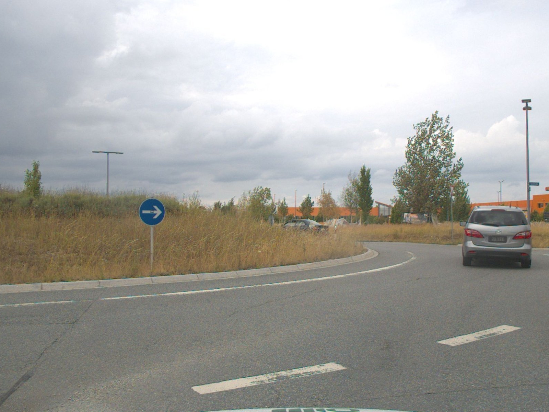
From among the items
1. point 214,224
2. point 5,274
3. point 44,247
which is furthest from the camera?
point 214,224

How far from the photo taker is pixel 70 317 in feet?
24.8

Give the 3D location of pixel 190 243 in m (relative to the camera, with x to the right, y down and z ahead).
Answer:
(-2.31, 0.98, 15.34)

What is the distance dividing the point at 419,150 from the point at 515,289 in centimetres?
4353

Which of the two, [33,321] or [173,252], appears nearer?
[33,321]

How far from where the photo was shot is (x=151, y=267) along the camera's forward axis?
12.1m

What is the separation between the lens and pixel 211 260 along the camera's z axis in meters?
12.6

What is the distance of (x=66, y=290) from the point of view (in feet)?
32.4

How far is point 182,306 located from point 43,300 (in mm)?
2396

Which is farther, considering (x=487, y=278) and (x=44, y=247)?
(x=44, y=247)

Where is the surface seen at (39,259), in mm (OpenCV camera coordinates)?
(-5443, 1183, 12947)

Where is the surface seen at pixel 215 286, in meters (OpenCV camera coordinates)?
(-1.10, 1.44, 10.38)

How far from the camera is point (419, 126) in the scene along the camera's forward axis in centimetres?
5212

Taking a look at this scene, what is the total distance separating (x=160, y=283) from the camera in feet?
35.6

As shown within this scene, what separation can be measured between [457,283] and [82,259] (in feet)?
27.5

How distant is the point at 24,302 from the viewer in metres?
8.86

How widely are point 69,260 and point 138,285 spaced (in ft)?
11.3

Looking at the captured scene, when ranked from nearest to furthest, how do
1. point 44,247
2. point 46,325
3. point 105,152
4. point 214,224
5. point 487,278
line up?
point 46,325 → point 487,278 → point 44,247 → point 214,224 → point 105,152

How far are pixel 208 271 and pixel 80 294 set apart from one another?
10.4 ft

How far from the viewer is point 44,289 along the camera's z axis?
9.95 m

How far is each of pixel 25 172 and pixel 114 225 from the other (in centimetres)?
653

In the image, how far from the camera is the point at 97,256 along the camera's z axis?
13.0 metres

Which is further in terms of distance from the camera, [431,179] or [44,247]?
[431,179]
